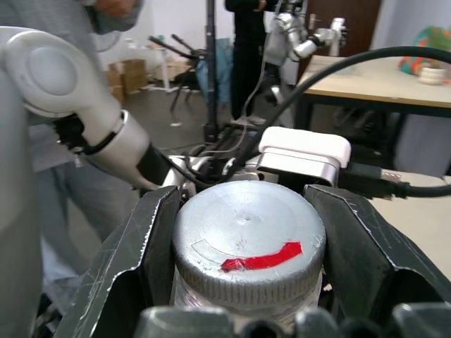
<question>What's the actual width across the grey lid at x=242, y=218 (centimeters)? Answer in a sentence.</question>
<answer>The span of the grey lid at x=242, y=218 from edge to edge is 4.3 centimeters.</answer>
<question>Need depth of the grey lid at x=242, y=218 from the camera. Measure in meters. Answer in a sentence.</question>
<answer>The grey lid at x=242, y=218 lies at roughly 0.087 meters from the camera.</answer>
